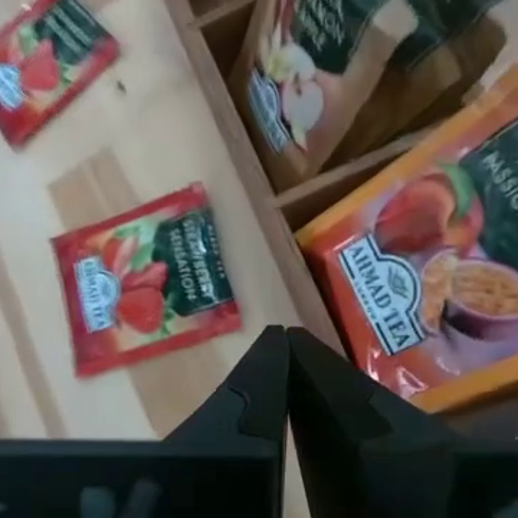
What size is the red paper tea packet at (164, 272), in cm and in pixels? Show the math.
Physical size ≈ 6.9 cm
Endpoints: (66, 301), (219, 256)
Size in the image = √((219 - 66)² + (301 - 256)²) = 159 px
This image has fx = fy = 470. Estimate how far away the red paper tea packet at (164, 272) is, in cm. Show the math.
Distance from the camera = focal length × physical size / size in the image = 470 × 6.9 / 159 = 20.4 cm
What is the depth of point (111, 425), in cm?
19.0
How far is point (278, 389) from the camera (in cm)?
7.4
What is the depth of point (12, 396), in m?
0.203
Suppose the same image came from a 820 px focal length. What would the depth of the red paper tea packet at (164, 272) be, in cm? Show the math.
Distance from the camera = focal length × physical size / size in the image = 820 × 6.9 / 159 = 35.6 cm
